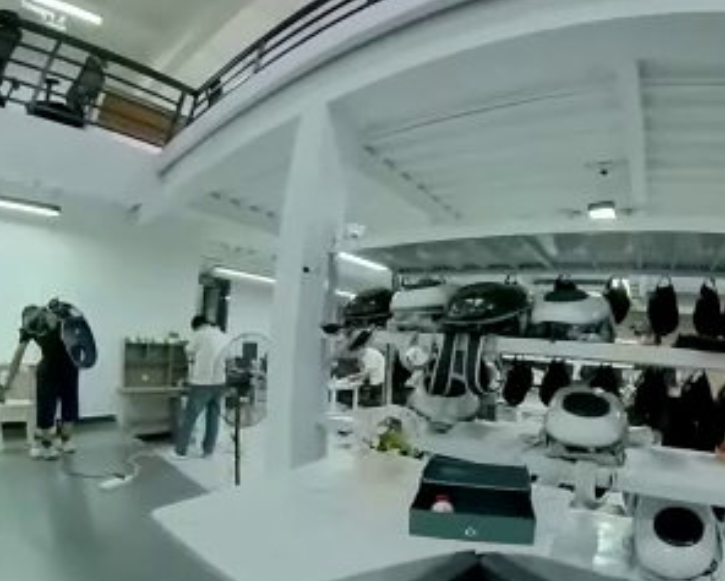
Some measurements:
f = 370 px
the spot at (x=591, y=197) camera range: 2.85 m.
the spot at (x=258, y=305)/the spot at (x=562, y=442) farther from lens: The spot at (x=258, y=305).
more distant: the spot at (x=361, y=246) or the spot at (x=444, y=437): The spot at (x=361, y=246).
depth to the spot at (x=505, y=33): 1.35 m.
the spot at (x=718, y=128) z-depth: 1.54 m.
